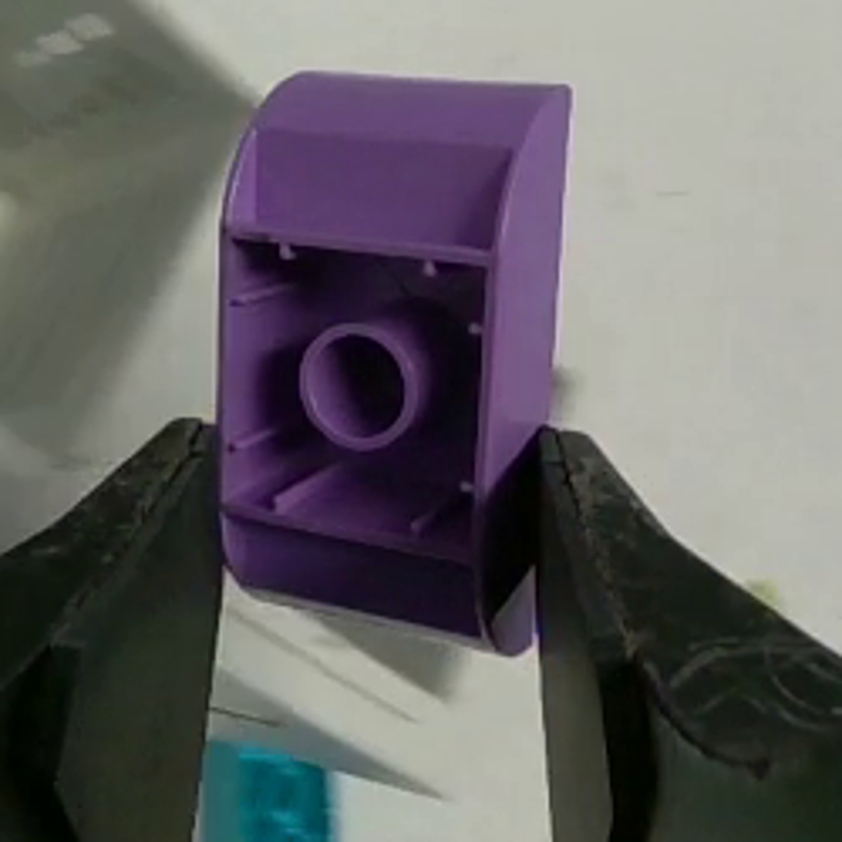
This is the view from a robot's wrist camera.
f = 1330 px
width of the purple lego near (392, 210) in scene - 0.04m
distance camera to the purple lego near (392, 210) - 0.13m
